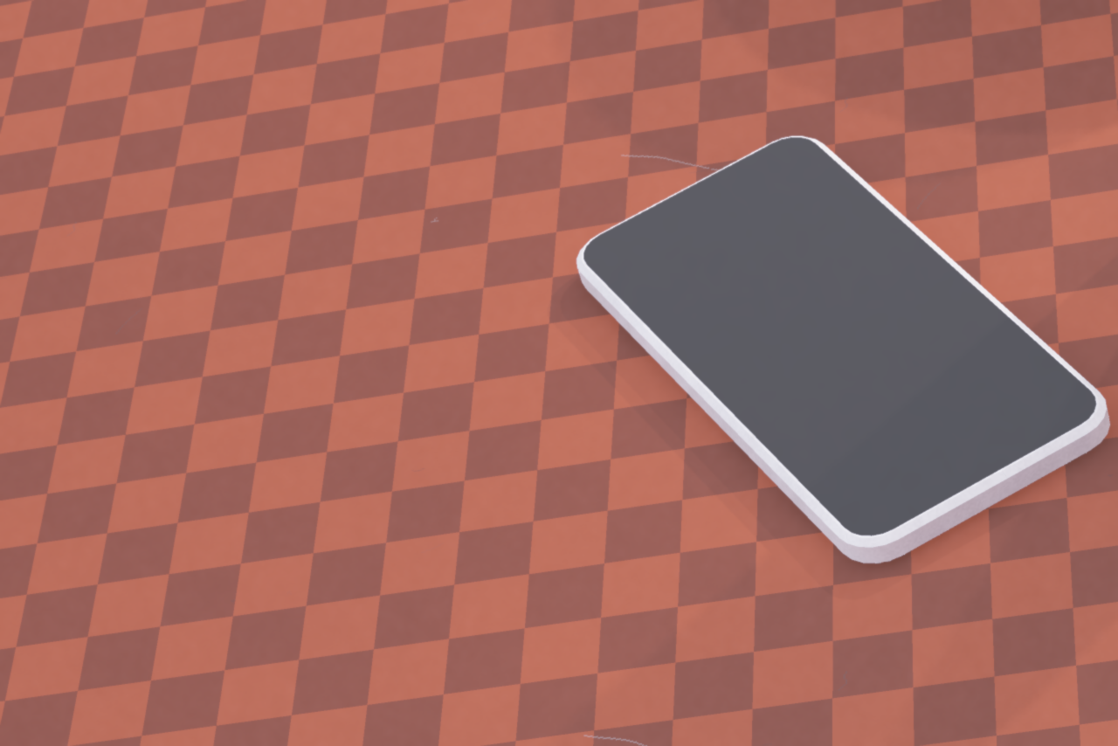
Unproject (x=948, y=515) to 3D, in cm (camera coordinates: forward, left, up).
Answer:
(98.8, -8.8, -3.2)

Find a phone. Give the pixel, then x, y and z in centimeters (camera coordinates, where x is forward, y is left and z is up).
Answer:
[842,348], at (103.6, -6.7, 0.6)

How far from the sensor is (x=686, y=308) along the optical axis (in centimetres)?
106.1

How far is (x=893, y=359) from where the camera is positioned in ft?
3.374

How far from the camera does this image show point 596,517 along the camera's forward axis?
102.4cm

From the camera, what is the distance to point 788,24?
1.152m

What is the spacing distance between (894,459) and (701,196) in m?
0.118

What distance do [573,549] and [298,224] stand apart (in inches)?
6.32

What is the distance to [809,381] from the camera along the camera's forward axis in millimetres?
1030

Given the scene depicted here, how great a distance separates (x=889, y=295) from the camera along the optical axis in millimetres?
1046

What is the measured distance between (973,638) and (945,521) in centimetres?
3.5

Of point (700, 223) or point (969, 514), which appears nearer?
point (969, 514)

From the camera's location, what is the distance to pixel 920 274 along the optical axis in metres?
1.049

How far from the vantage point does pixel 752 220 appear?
1080 mm

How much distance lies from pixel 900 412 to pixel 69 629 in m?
0.203

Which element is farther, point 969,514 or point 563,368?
point 563,368

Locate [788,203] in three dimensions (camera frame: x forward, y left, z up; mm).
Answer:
(1082, -56, 42)
